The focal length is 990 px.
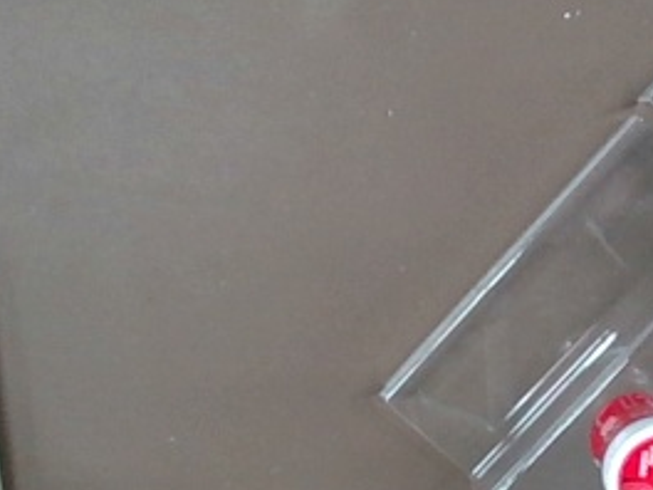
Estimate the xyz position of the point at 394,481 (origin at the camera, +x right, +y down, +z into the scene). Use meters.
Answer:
(0.041, 0.146, 0.600)

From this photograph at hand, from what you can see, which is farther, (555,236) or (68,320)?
(68,320)

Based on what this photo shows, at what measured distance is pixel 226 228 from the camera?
61.0 centimetres

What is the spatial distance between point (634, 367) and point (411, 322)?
137mm

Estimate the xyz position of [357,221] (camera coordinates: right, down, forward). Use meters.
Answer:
(0.019, -0.014, 0.595)

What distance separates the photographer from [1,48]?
24.74 inches

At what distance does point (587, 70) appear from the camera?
56.6cm

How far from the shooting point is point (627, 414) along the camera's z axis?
0.42 m

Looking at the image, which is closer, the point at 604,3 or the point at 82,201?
the point at 604,3

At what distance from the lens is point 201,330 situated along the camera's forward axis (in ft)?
2.02

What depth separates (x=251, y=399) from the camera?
61.3 centimetres

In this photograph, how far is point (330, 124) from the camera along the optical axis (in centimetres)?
59.5

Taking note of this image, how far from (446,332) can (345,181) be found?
10.8 centimetres

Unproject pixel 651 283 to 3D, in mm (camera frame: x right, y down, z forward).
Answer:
(192, 21, 563)

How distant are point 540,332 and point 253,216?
7.27 inches

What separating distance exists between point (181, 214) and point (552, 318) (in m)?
0.23

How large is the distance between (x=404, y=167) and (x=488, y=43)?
0.283ft

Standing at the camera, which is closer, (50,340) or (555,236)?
(555,236)

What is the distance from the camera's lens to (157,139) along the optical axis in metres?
0.61

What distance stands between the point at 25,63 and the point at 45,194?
0.247 ft

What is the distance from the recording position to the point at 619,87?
563 millimetres
